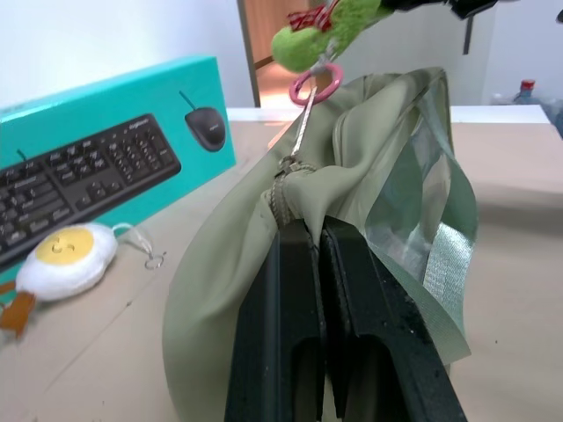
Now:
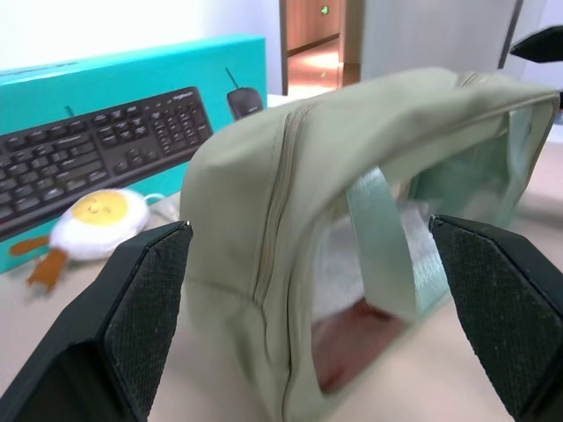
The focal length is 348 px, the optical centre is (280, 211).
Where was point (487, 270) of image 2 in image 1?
on the gripper
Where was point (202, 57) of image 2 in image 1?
[153, 84]
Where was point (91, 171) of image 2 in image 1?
[53, 210]
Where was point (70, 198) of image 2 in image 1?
[35, 239]
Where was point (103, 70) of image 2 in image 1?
[51, 110]
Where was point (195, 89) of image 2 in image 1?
[151, 115]
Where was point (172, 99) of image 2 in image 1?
[128, 129]
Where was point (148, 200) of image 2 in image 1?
[115, 231]
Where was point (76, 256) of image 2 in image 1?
[44, 297]
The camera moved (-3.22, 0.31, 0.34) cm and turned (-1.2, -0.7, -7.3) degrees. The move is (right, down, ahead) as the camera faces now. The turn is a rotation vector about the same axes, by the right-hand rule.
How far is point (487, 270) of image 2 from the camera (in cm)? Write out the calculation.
Match in image 1: it moves with the camera, so can't triangulate
Depth ~ 7.8 cm
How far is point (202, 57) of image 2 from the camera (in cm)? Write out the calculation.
Match in image 1: (153, 84)
Lens distortion: small
Without the rotation = (153, 84) rotated by (1.2, 0.7, 7.3) degrees = (174, 61)
Disparity in x = 174 - 202 = -28 px
Pixels from centre = 174 - 280 = -106 px
Depth = (focal length * move right - pixels from centre * move ahead) / disparity = (348 * (-3.22) - (-106) * 0.34) / (-28) = (-1120.56 - (-36.04)) / (-28) = -1084.52 / (-28) = 38.7 cm
